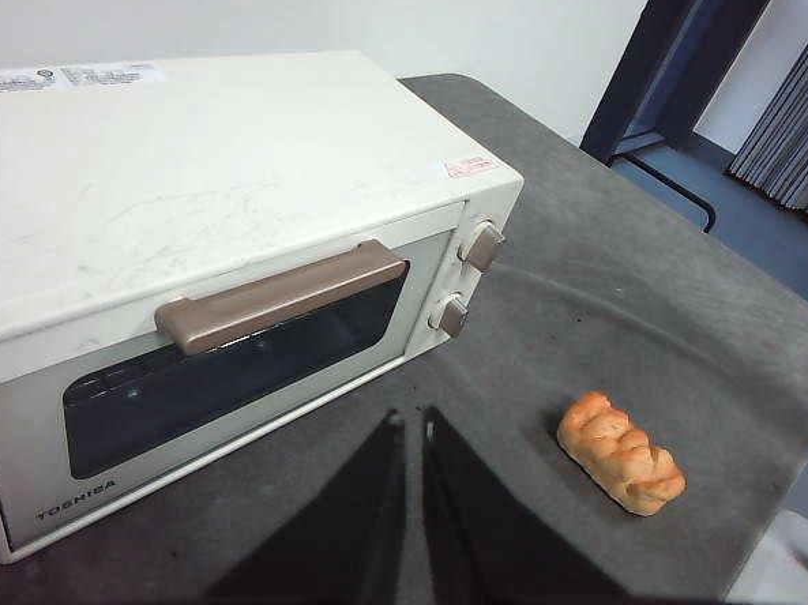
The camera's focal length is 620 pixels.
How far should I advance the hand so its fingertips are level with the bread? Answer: 0.314 m
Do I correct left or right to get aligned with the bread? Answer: right
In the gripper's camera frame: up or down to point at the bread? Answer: down
